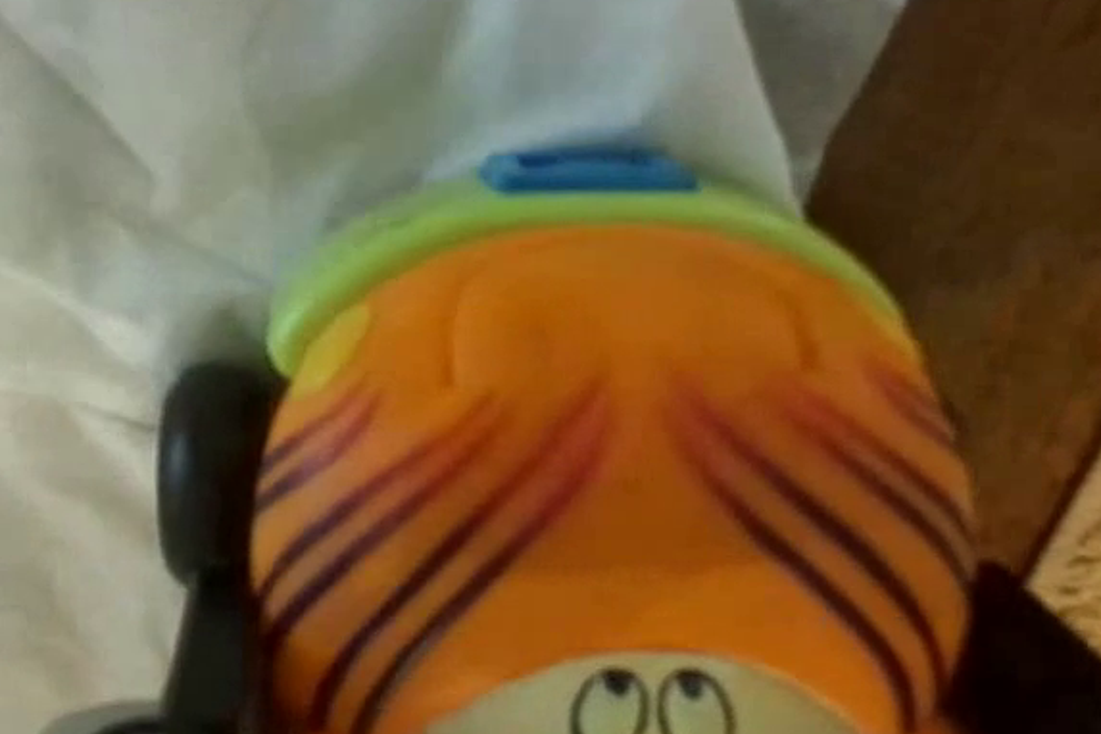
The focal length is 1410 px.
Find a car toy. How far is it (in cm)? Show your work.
Location: (613, 494)
Edges: (254, 529), (972, 547)
Size in the image = √((972 − 254)² + (547 − 529)²) = 718 px
Real size ≈ 7.0 cm
Distance from the camera = focal length × real size ÷ size in the image = 1410 × 7.0 ÷ 718 = 13.7 cm
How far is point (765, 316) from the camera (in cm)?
13.5
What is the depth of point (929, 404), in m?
0.140
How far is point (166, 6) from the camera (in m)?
0.154
